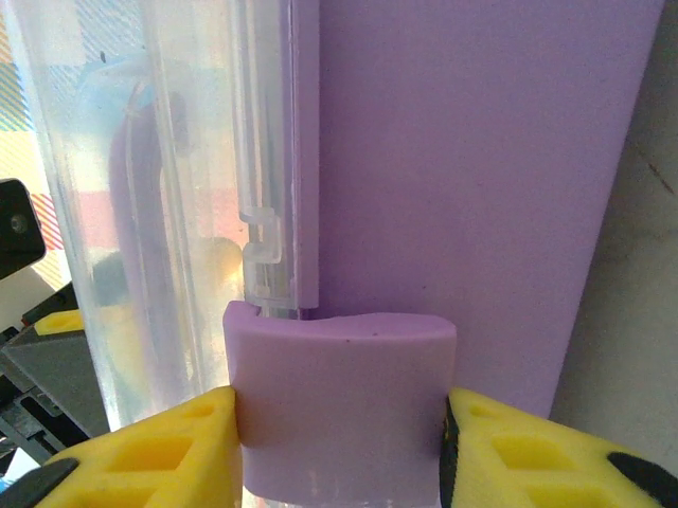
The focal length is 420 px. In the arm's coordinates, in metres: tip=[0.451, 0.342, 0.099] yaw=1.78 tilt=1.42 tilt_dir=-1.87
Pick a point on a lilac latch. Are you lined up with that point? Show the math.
Lilac latch: pixel (339, 392)
Spot straight below the gripper: (340, 412)
Gap right in the picture ~ 0.008 m
Gap up in the picture ~ 0.007 m
Picture right, in the arm's axes = (cos(yaw), sin(yaw)) = (cos(1.78), sin(1.78)) = (-0.208, 0.978)
Picture up, in the arm's axes = (-sin(yaw), cos(yaw)) = (-0.978, -0.208)
Move = gap right * picture right + gap up * picture up = 0.008 * (-0.208, 0.978) + 0.007 * (-0.978, -0.208) = (-0.009, 0.006) m
Target = tip + move = (0.451, 0.342) + (-0.009, 0.006) = (0.442, 0.348) m
Length of the move = sqrt((-0.009)**2 + 0.006**2) = 0.011 m
Lined up (within 0.02 m)? 0.011 < 0.02, so yes
